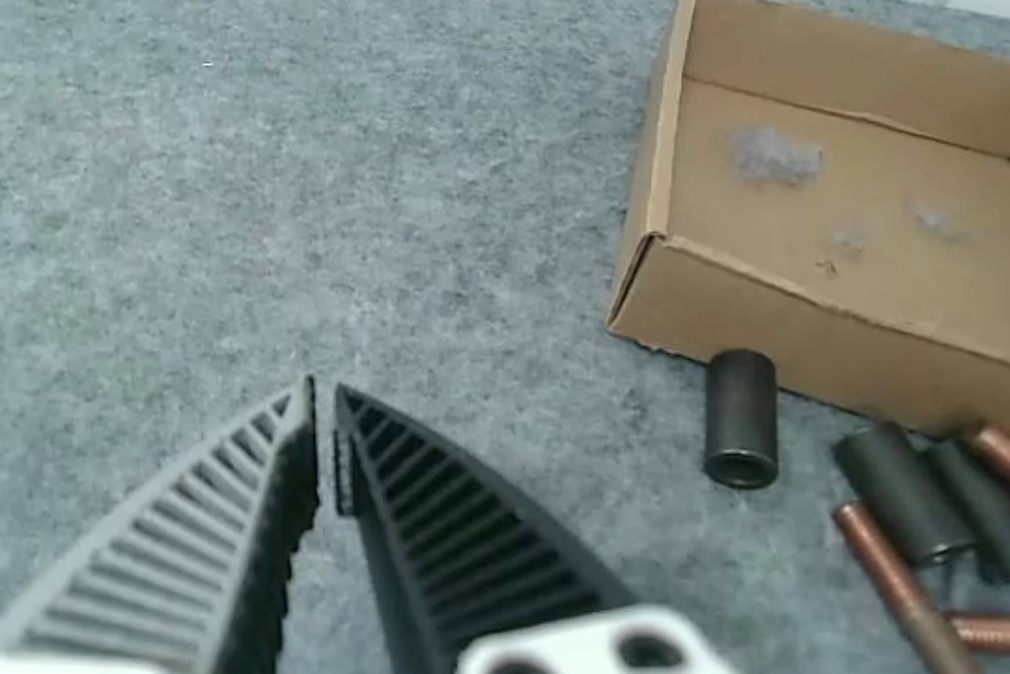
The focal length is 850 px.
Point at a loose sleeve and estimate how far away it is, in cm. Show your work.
Position in the image: (740, 415)
Opposite edges: (741, 350), (741, 488)
Size in the image = 488 - 350 = 138 px
True size ≈ 3.5 cm
Depth = focal length * true size / size in the image = 850 * 3.5 / 138 = 21.6 cm
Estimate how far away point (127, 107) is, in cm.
27.6
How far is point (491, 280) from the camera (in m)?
0.246
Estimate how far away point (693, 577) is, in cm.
19.9
